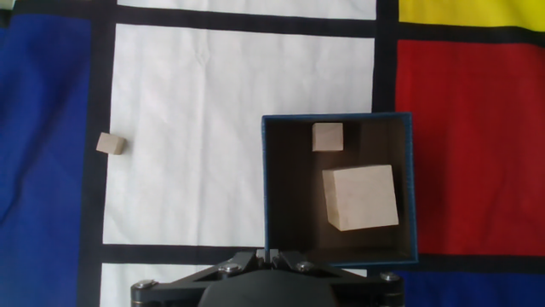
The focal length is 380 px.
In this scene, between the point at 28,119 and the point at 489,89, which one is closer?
the point at 28,119

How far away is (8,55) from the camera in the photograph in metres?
0.420

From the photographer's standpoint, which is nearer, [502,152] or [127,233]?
[127,233]

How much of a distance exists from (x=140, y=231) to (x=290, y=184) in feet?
0.568

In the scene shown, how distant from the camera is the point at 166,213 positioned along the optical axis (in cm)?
42.8

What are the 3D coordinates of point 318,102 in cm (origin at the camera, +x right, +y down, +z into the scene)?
(5.1, -5.4, 44.2)

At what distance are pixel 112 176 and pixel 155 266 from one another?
0.361 feet

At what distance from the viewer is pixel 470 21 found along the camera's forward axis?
455 mm

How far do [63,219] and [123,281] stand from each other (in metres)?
0.094

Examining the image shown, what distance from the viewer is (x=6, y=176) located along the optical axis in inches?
16.43

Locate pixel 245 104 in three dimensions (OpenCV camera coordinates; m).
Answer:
(-0.034, -0.052, 0.438)

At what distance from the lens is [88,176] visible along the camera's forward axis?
1.393ft

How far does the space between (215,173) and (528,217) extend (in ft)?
1.202

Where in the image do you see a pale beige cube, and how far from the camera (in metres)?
(360, 198), 0.376 metres

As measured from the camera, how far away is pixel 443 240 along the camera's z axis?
0.443 metres

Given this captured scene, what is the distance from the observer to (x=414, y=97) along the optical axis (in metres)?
0.448

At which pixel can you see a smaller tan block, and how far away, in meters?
[328,136], 0.410 meters

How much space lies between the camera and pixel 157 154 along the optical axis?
43.0 centimetres
